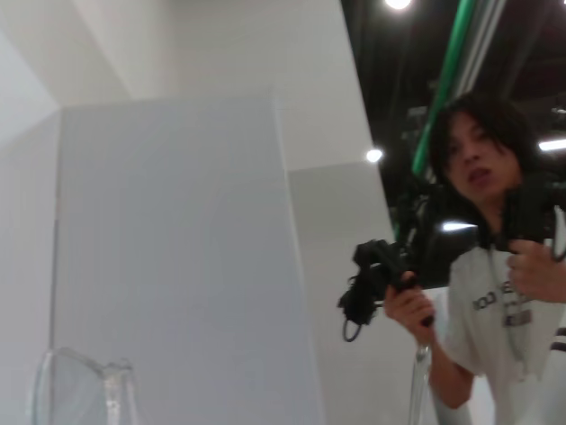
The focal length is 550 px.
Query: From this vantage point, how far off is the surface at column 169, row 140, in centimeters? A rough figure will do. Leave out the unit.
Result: 103
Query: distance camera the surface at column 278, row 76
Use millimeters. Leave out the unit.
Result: 2597
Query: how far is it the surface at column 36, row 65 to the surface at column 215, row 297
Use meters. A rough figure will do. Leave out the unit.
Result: 0.55
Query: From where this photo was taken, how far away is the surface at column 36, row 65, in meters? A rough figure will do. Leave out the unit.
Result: 1.02
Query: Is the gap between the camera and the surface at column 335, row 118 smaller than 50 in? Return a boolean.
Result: false
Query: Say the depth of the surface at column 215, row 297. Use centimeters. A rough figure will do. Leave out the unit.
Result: 90
